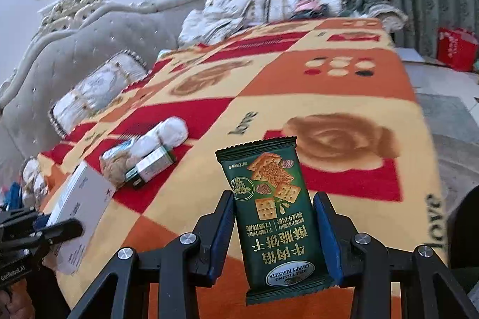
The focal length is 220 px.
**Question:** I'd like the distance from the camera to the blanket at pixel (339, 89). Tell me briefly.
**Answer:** The blanket sits 0.333 metres from the camera.

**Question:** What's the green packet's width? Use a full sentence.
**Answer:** To grasp the green packet, the gripper must open about 0.041 metres.

